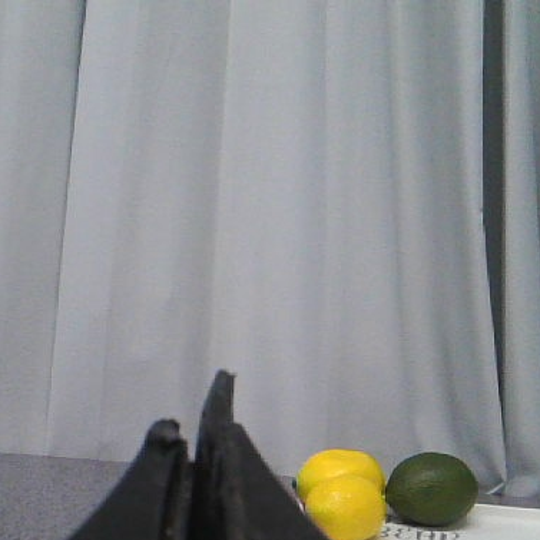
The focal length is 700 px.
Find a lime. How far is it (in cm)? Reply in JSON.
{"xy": [430, 490], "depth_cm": 64.3}
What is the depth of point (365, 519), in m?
0.58
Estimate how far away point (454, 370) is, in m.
0.80
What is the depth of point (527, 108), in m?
0.77
